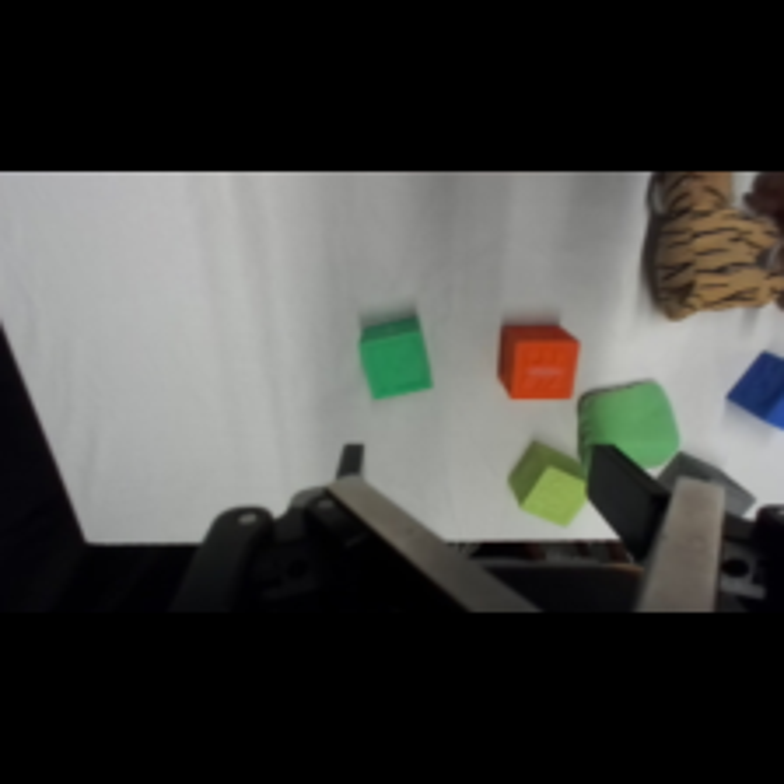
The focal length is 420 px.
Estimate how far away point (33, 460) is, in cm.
48.4
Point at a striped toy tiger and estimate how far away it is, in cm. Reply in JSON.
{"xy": [712, 253], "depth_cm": 32.1}
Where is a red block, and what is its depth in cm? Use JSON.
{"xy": [537, 362], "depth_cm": 36.2}
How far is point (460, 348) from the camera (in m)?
0.42
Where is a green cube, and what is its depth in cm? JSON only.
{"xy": [638, 421], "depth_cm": 40.1}
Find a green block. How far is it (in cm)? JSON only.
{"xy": [397, 362], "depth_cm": 37.2}
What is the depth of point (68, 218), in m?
0.38
